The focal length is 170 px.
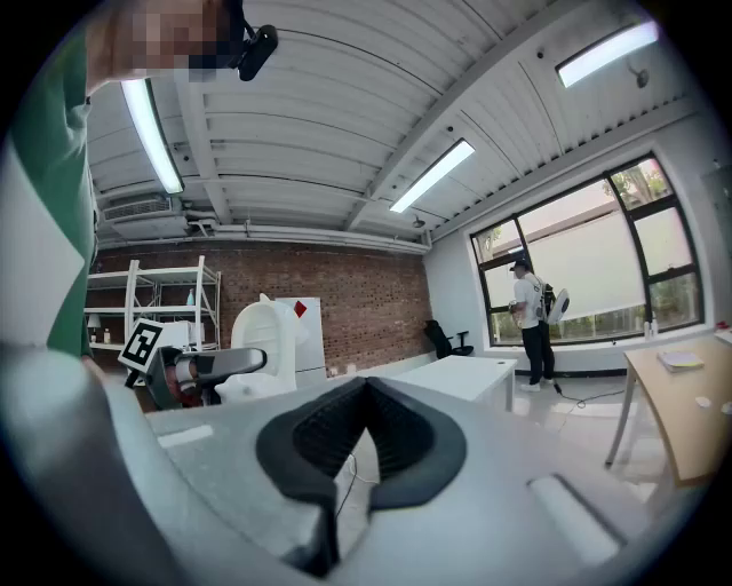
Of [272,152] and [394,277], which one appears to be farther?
[394,277]

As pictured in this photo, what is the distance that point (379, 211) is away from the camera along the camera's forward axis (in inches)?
105.24

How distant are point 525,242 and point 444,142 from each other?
6.610 ft

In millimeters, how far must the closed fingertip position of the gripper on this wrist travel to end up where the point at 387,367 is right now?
3101

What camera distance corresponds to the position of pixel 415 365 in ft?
10.476

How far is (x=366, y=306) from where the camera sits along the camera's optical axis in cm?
298.3

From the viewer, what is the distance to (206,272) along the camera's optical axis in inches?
68.09

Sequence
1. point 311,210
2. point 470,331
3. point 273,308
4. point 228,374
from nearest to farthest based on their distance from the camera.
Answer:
1. point 228,374
2. point 273,308
3. point 311,210
4. point 470,331

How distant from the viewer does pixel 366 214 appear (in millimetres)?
2724

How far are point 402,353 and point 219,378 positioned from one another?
3259 millimetres

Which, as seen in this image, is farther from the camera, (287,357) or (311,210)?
(311,210)

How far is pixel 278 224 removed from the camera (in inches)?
101.93

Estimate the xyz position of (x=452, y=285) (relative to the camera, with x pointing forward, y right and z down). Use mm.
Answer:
(3192, 1676, -167)

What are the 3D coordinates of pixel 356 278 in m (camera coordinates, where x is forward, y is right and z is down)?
(2.998, -0.190, -0.269)

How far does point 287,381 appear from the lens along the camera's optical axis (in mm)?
171

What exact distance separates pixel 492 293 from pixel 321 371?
3.044m

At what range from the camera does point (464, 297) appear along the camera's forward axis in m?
2.952

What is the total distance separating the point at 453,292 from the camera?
3.168 m

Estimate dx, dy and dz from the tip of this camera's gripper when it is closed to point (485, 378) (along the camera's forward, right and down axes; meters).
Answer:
(0.714, 0.686, 0.430)

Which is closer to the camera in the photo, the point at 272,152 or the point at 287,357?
the point at 287,357

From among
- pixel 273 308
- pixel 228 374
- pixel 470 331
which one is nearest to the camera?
pixel 228 374

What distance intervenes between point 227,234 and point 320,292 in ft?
5.342

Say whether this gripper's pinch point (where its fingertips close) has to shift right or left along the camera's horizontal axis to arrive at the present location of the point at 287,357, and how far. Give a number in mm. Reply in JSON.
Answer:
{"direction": "left", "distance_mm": 85}

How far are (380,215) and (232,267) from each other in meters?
2.475

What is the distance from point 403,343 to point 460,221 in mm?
2533

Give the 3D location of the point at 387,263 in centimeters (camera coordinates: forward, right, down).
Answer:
(335.5, 39.5, -59.7)

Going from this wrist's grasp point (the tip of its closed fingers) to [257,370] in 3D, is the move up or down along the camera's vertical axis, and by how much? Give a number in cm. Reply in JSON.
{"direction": "down", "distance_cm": 3.6}
